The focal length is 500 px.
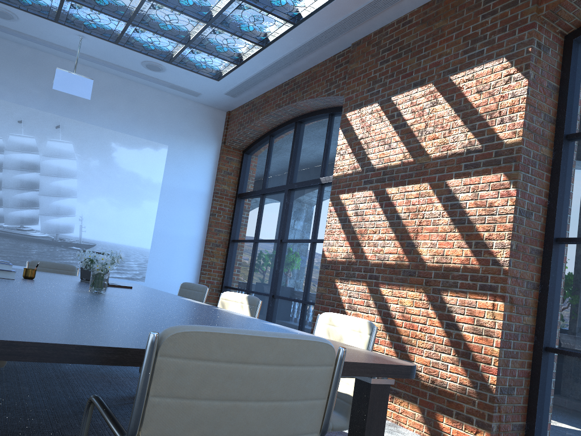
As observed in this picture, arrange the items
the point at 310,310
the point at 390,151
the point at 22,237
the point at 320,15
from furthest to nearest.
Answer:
1. the point at 22,237
2. the point at 310,310
3. the point at 320,15
4. the point at 390,151

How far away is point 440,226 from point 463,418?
61.2 inches

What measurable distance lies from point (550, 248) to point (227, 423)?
11.2 feet

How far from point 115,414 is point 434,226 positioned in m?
2.93

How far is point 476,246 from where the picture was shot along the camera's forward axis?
396 cm

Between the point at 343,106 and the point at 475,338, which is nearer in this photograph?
the point at 475,338

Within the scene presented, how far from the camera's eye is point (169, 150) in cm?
864

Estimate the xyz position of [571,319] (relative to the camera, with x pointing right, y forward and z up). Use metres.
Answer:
(2.07, 3.70, -0.60)

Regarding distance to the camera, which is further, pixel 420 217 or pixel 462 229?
pixel 420 217

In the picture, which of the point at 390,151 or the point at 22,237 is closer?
the point at 390,151

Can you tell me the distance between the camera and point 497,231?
12.5ft

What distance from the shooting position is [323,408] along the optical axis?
139cm

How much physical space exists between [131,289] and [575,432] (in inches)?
142

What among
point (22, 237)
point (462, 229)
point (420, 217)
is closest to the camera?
point (462, 229)

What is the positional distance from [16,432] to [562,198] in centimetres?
407

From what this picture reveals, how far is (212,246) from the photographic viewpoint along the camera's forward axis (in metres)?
8.92

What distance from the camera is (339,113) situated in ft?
22.4

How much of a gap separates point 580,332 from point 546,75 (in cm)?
198

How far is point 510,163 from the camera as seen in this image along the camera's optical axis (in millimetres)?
3827

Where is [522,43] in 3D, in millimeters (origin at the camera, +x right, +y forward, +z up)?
(1810, 3926, 1519)

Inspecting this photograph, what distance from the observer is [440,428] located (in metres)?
3.95

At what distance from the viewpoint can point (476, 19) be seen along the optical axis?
4.37 m

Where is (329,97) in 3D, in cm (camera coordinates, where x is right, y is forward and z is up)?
(49, 638, 178)
